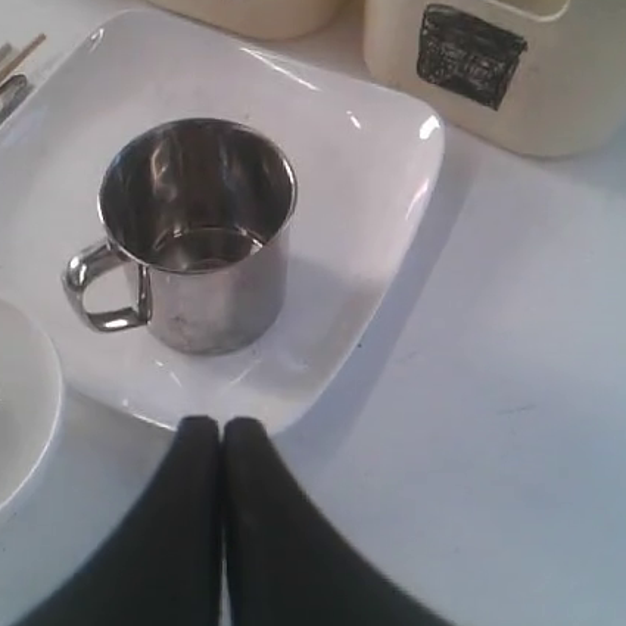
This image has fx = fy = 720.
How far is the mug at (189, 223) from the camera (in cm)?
32.4
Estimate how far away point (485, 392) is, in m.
0.323
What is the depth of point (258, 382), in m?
0.333
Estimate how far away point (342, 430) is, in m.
0.318
